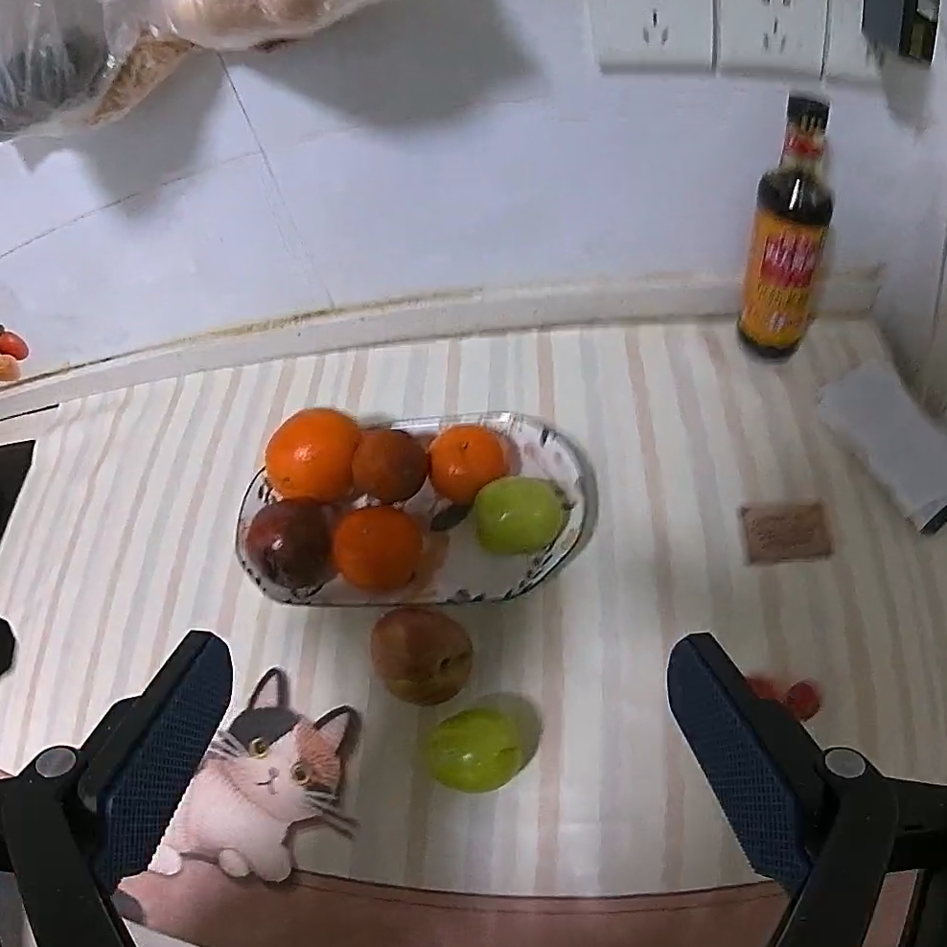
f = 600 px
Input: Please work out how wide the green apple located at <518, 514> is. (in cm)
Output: A grasp on the green apple located at <518, 514> requires a jaw opening of about 6.2 cm.
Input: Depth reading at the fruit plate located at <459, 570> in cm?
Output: From where the picture was taken, the fruit plate located at <459, 570> is about 42.7 cm away.
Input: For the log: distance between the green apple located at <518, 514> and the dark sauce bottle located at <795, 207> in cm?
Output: The actual distance between the green apple located at <518, 514> and the dark sauce bottle located at <795, 207> is close to 30.7 cm.
